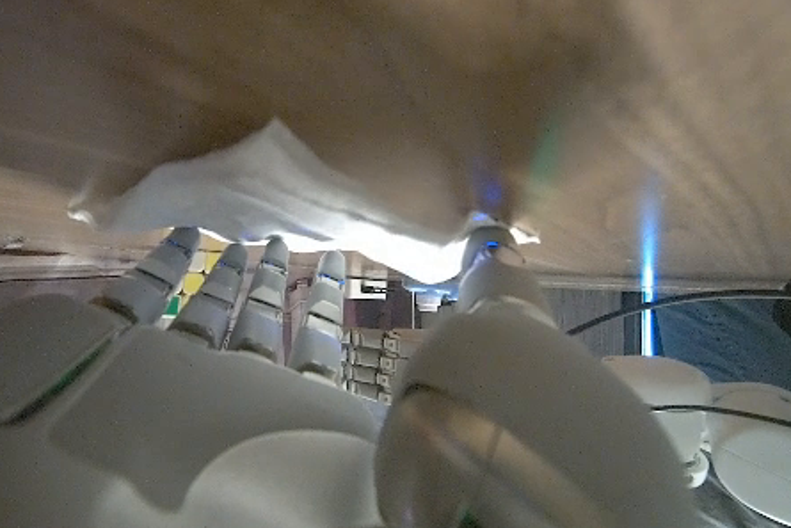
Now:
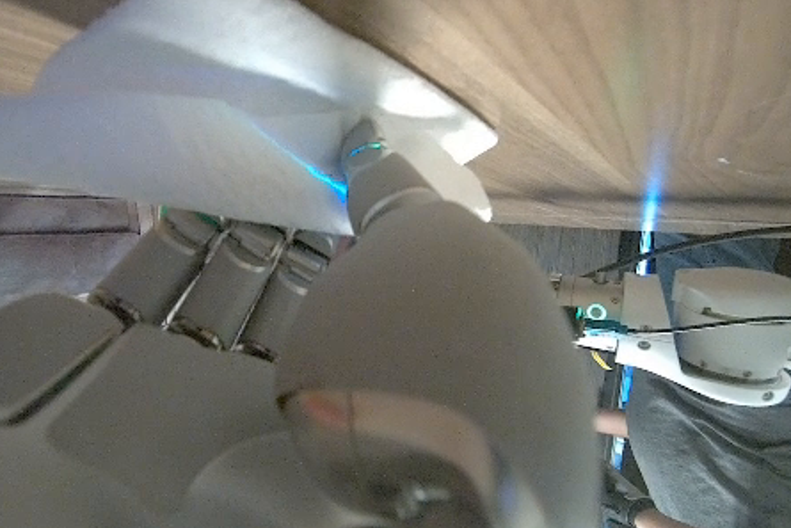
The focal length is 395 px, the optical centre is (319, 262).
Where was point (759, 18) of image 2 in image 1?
[556, 215]
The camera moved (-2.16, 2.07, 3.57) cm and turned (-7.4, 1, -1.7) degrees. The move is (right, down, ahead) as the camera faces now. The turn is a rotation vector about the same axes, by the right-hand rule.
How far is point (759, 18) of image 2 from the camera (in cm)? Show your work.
In image 1: (556, 215)
Lens distortion: small, but non-square pixels can throw off triangulation
Estimated depth ≈ 8.2 cm
